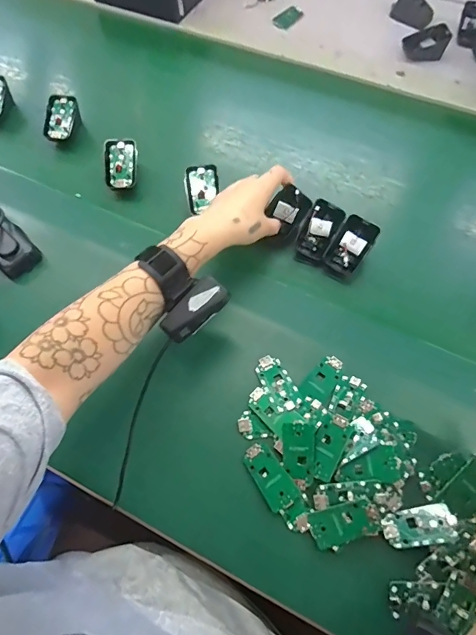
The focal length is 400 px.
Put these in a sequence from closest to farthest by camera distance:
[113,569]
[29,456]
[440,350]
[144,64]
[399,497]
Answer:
[29,456] < [399,497] < [113,569] < [440,350] < [144,64]

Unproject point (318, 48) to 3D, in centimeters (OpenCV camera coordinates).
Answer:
(13.9, -46.5, 68.6)

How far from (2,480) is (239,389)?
23.6cm

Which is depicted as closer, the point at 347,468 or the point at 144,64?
the point at 347,468

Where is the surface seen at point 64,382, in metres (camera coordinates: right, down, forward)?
(-0.143, 0.054, 0.327)

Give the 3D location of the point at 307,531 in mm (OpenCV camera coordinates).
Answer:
(66, 202, 373)

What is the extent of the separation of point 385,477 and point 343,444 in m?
0.05

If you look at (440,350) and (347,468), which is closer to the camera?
(347,468)

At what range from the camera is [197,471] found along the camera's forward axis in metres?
0.42

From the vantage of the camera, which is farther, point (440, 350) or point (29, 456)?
point (440, 350)

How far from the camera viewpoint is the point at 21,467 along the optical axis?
265 millimetres

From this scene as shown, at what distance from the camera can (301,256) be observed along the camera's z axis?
0.51 meters

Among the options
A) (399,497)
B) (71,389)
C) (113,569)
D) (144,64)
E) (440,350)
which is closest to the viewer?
(71,389)

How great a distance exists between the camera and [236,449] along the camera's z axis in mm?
410

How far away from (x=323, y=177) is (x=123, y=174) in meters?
0.28

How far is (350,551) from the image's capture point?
365 millimetres

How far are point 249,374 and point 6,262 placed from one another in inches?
12.87

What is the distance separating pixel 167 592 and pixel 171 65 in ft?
2.86

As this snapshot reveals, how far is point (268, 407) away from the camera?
1.372 feet

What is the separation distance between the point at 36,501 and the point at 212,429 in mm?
228

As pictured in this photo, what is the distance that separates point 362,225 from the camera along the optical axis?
47.9 cm

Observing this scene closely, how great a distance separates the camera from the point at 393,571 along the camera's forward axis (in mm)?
357

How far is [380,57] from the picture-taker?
2.179 ft
